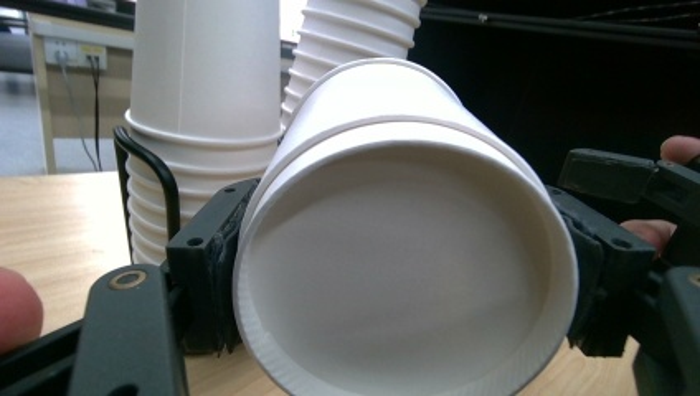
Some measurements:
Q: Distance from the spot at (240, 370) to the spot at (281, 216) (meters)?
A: 0.19 meters.
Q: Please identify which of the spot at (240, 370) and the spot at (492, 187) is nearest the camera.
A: The spot at (492, 187).
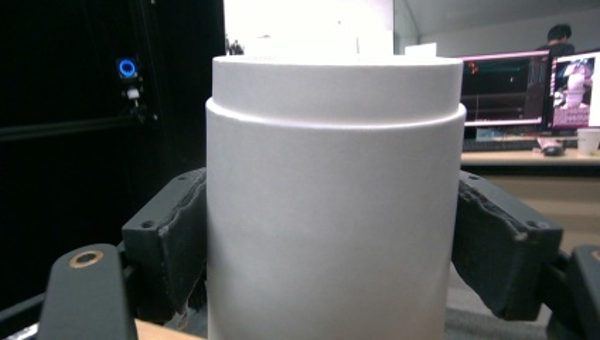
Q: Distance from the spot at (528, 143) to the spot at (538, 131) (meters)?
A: 0.27 meters.
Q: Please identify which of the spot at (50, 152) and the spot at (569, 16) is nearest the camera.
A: The spot at (50, 152).
